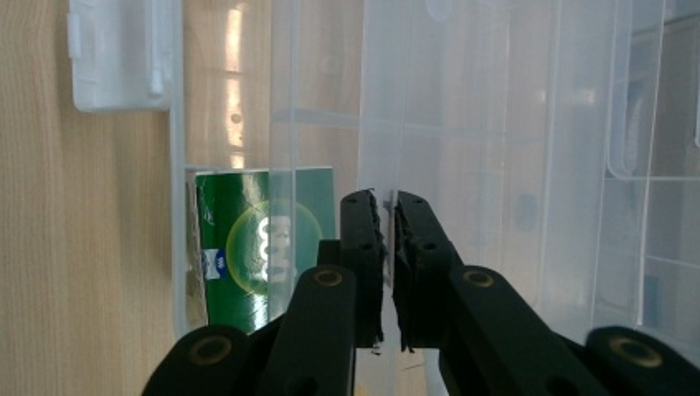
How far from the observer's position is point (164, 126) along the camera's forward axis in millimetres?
233

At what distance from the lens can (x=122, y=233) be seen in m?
0.22

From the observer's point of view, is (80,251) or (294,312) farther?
(80,251)

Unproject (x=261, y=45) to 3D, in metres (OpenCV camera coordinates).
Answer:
(-0.064, -0.111, 0.261)

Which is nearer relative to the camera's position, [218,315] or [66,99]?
[218,315]

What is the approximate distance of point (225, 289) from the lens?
0.17 meters

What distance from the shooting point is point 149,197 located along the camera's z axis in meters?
0.23

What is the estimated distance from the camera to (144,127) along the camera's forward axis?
22.6 cm

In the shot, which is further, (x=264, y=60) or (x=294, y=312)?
(x=264, y=60)

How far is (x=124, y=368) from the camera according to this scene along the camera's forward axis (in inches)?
8.95

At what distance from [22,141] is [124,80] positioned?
95 mm

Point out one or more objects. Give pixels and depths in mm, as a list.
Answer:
- green packet (266, 254): 179 mm

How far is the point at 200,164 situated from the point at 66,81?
0.09 meters

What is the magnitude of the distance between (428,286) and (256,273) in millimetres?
118

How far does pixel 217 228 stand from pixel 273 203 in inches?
1.15

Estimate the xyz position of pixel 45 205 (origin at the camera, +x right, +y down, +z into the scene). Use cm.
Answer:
(-17.3, 0.4, 20.3)

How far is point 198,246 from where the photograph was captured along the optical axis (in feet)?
0.55

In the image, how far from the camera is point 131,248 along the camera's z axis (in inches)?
8.91
